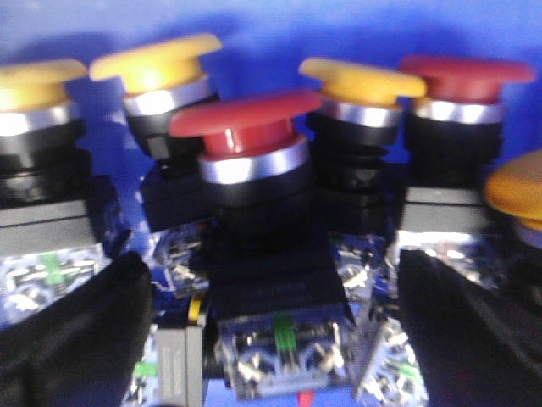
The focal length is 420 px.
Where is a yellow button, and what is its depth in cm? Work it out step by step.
Pixel: (30, 86)
Edges: (40, 62), (45, 108)
Apparent size = √((45 - 40)² + (108 - 62)²) = 46 px
Actual size ≈ 1.2 cm
Distance = focal length × actual size / apparent size = 420 × 1.2 / 46 = 11.0 cm
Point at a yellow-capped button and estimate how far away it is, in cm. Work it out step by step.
Pixel: (168, 64)
Edges: (152, 44), (162, 88)
Apparent size = √((162 - 152)² + (88 - 44)²) = 45 px
Actual size ≈ 1.1 cm
Distance = focal length × actual size / apparent size = 420 × 1.1 / 45 = 10.3 cm
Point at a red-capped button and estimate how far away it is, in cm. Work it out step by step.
Pixel: (456, 80)
Edges: (465, 102), (468, 58)
Apparent size = √((468 - 465)² + (102 - 58)²) = 44 px
Actual size ≈ 1.2 cm
Distance = focal length × actual size / apparent size = 420 × 1.2 / 44 = 11.5 cm
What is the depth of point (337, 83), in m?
0.113
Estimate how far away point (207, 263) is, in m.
0.104
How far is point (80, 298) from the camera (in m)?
0.086
